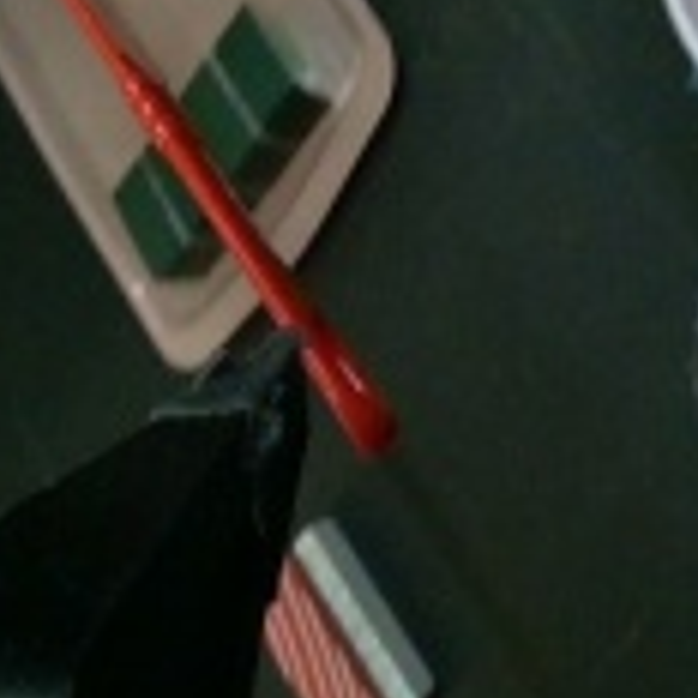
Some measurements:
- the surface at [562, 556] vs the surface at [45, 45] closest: surface at [562, 556]
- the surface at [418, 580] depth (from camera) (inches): 16
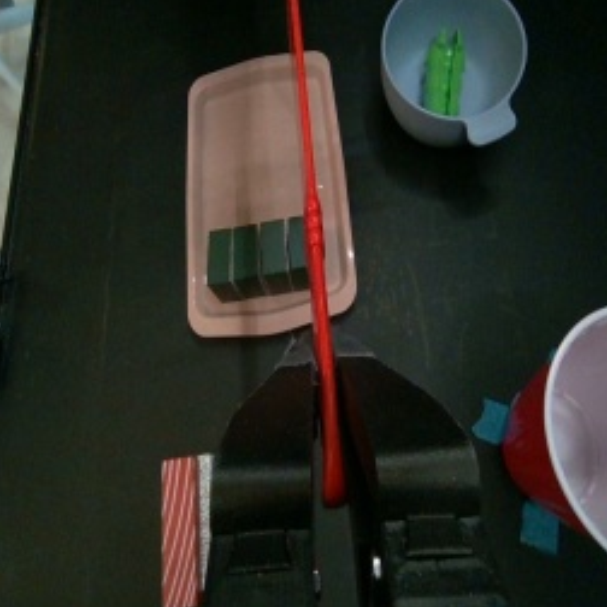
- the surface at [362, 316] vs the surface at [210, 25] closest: surface at [362, 316]
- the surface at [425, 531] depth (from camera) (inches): 3
